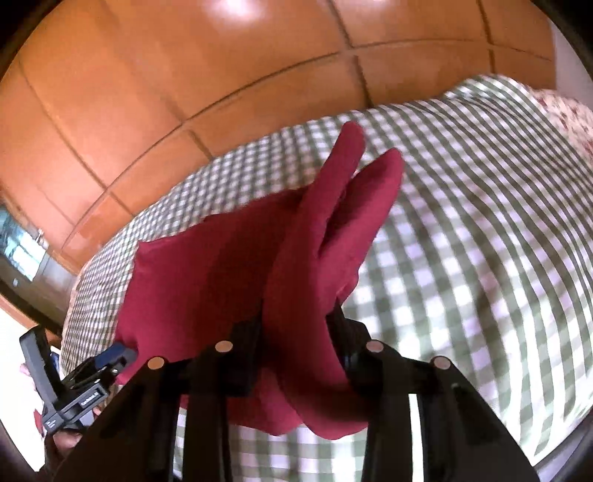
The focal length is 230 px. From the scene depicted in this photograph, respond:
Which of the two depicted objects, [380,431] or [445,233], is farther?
[445,233]

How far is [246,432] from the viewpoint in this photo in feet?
0.541

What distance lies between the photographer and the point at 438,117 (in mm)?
293

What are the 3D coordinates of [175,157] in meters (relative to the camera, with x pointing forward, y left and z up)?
(0.511, 0.316, 0.245)

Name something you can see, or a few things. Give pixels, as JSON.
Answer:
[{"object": "floral fabric", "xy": [556, 119]}]

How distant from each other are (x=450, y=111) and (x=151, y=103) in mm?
643

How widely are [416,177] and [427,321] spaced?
182mm

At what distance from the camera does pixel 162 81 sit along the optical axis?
343mm

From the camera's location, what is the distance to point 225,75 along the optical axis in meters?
0.364

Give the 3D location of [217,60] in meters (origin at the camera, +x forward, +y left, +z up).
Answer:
(0.332, 0.162, 0.394)

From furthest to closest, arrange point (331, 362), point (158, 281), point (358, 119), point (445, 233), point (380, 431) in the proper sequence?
point (358, 119), point (158, 281), point (445, 233), point (331, 362), point (380, 431)

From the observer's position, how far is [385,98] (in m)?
0.407

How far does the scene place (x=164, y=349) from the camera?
8.73 inches

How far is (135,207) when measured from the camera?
0.629 m

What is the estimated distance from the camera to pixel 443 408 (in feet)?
0.153

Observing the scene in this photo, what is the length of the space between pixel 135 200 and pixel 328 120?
2.080 feet

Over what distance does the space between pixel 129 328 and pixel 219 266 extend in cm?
17.6

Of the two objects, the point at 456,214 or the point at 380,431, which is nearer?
the point at 380,431
